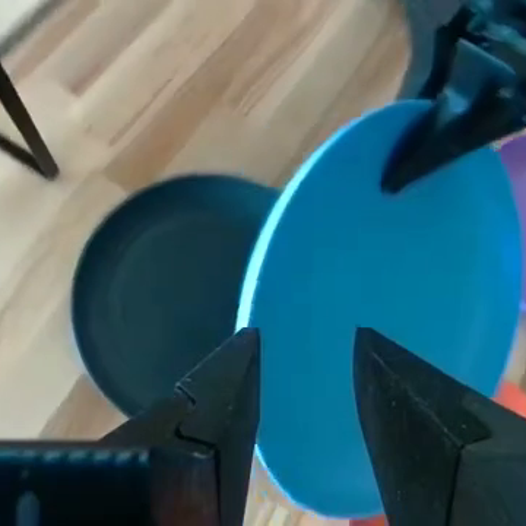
remaining TCP advance to the dark grey plate at column 168, row 247?
A. 0.386 metres
B. 0.248 metres
B. 0.248 metres
Would the tool's pointing direction hit within 0.04 metres of the dark grey plate at column 168, row 247?
A. Yes
B. No
B. No
Tell me the sideways distance I'd have to cover to line up with the light blue plate at column 392, row 263.
A. left by 0.054 metres
B. right by 0.054 metres
B. right by 0.054 metres
Along the gripper's pointing direction, how far is the fingertip plane from the light blue plate at column 392, row 263?
A. 0.255 metres
B. 0.139 metres
B. 0.139 metres
